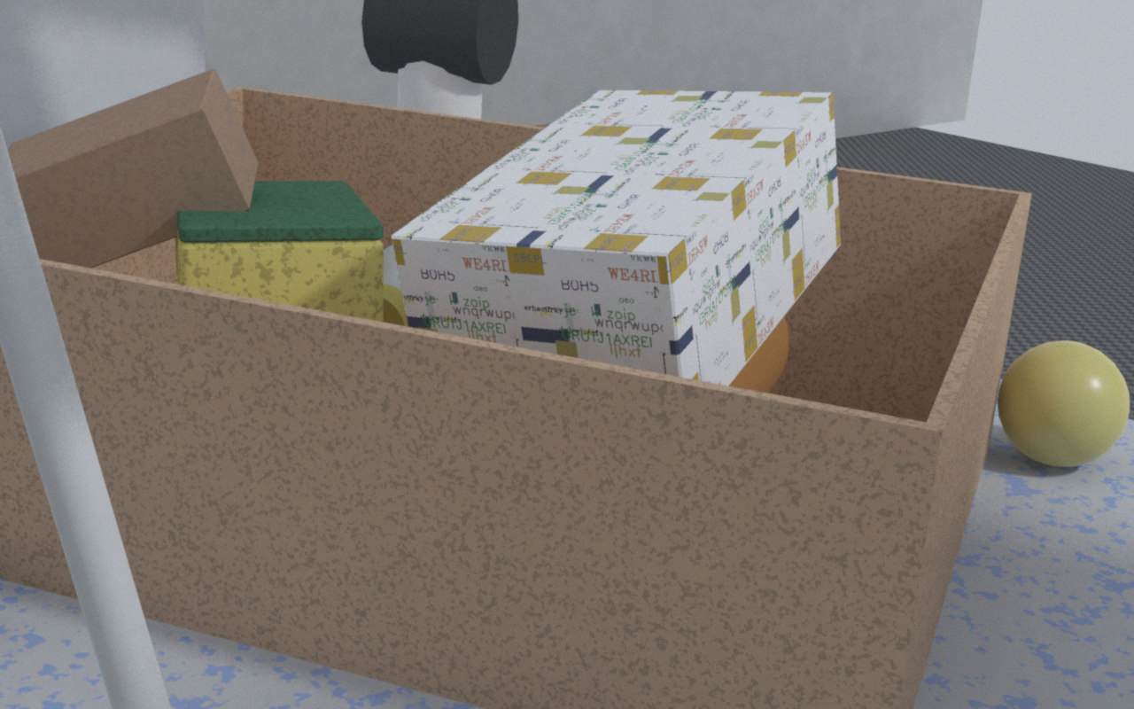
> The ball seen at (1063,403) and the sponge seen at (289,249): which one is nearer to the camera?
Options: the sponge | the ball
the sponge
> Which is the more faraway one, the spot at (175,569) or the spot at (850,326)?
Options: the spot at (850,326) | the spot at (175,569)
the spot at (850,326)
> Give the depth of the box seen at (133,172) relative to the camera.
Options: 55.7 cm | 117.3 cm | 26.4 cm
55.7 cm
